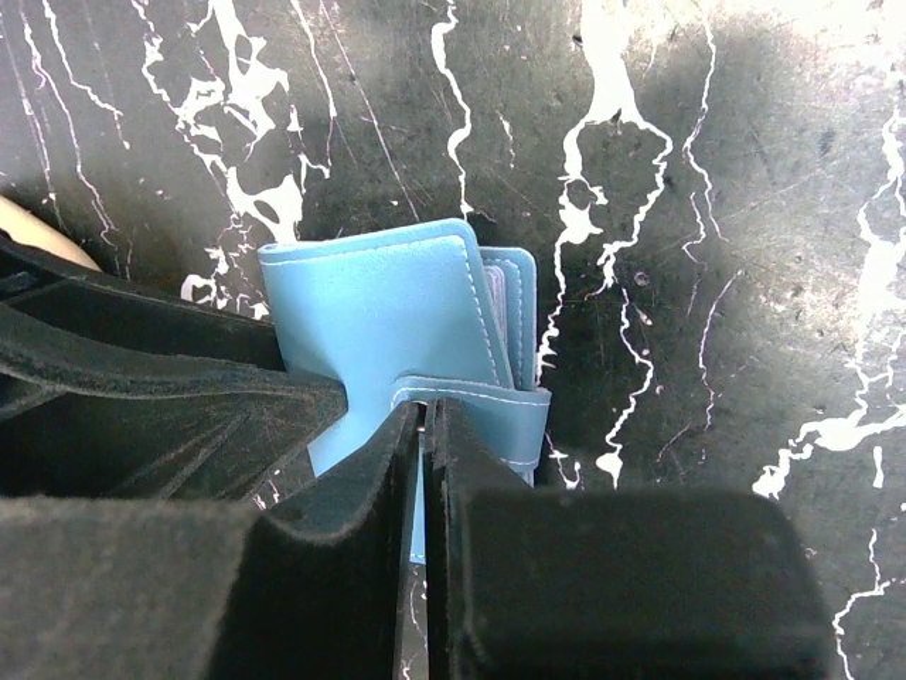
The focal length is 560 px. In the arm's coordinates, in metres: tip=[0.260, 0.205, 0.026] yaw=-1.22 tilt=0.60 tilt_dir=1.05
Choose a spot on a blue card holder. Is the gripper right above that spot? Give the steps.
Blue card holder: pixel (391, 312)
Where the gripper would land: (425, 406)
Offset right in the image ~ -0.011 m
Offset up in the image ~ 0.024 m
Image right, in the arm's axes = (cos(yaw), sin(yaw)) = (cos(-1.22), sin(-1.22)) = (0.344, -0.939)
Image up, in the arm's axes = (-sin(yaw), cos(yaw)) = (0.939, 0.344)
Move = offset right * image right + offset up * image up = -0.011 * (0.344, -0.939) + 0.024 * (0.939, 0.344) = (0.019, 0.019) m
New position = tip + move = (0.260, 0.205) + (0.019, 0.019) = (0.279, 0.224) m
Distance to move = sqrt(0.019**2 + 0.019**2) = 0.027 m
Lined up (within 0.02 m)? 0.027 >= 0.02, so no
